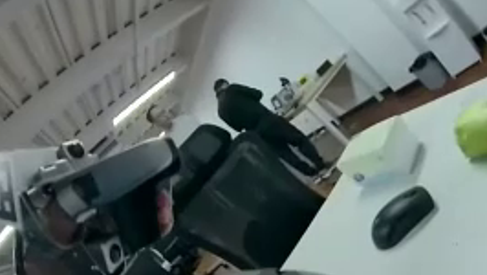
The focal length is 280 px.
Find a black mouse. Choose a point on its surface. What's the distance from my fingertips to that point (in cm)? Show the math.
Where the fingertips would meet: at (269, 269), depth ≈ 10.7 cm
Black mouse: at (396, 220), depth ≈ 38.4 cm
Ahead = object depth - fingertip depth = 38.4 - 10.7 = 27.7 cm
Right of the fingertips ≈ 16.9 cm
Down from the fingertips ≈ 6.8 cm
Total distance = √(ahead² + right² + down²) = √(27.7² + 16.9² + 6.8²) = 33.2 cm
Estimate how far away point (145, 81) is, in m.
4.793
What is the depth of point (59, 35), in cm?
245.9
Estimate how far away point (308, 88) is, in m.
3.372
